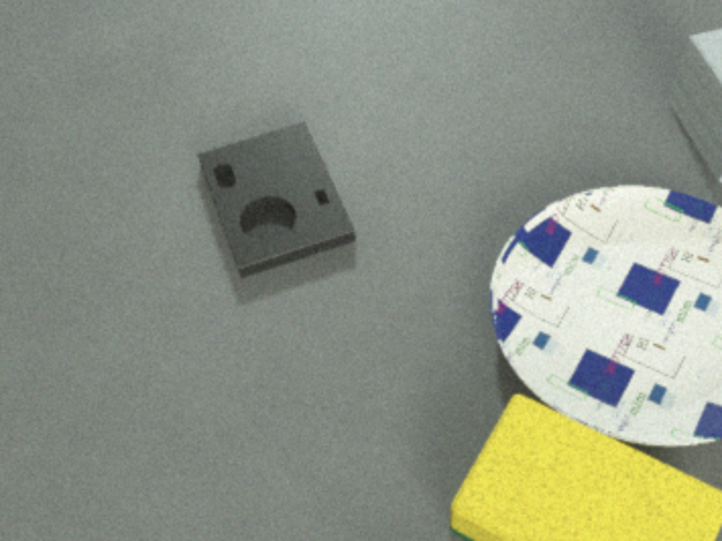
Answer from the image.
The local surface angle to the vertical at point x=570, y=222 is 63°.
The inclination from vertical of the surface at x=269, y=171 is 90°.
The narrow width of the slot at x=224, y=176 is 11 millimeters.
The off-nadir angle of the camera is 35°.
